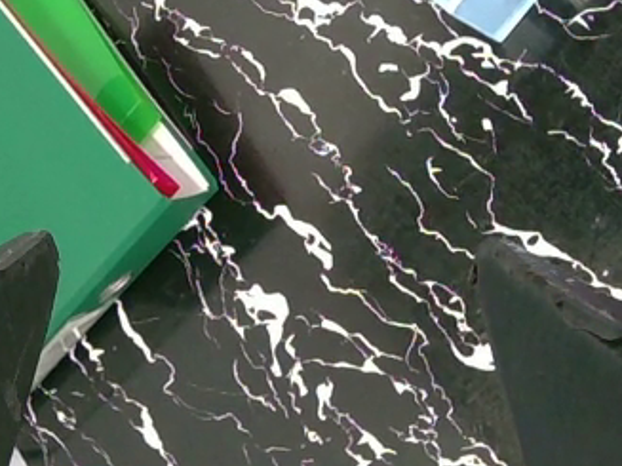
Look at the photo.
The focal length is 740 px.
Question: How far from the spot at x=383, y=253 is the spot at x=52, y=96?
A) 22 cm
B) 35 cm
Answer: A

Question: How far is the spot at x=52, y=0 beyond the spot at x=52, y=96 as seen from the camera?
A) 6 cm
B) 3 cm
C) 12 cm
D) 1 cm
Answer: C

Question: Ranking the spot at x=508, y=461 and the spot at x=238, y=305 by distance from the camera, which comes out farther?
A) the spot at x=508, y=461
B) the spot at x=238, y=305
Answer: B

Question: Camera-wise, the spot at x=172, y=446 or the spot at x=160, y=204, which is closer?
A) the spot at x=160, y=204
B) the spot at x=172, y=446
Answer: A

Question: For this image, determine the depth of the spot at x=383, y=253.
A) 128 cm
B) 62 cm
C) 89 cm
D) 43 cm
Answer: D

